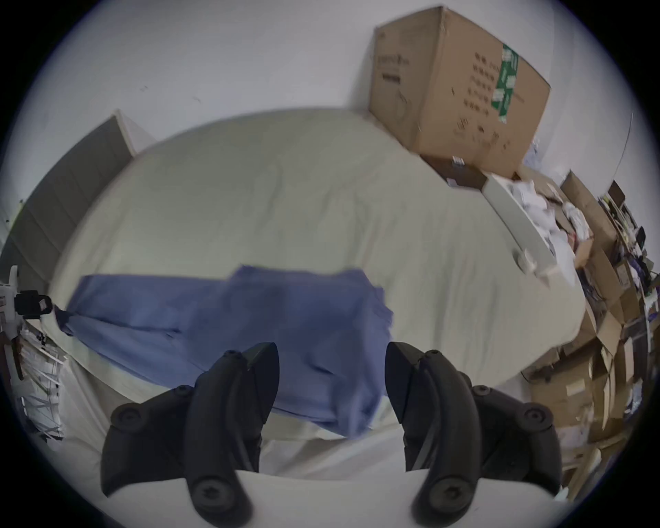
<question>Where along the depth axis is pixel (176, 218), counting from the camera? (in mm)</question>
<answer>311 mm</answer>
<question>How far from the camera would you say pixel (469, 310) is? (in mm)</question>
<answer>226 mm</answer>
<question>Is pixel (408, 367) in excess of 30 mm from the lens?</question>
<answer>yes</answer>
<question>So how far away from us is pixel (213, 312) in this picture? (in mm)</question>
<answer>211 mm</answer>
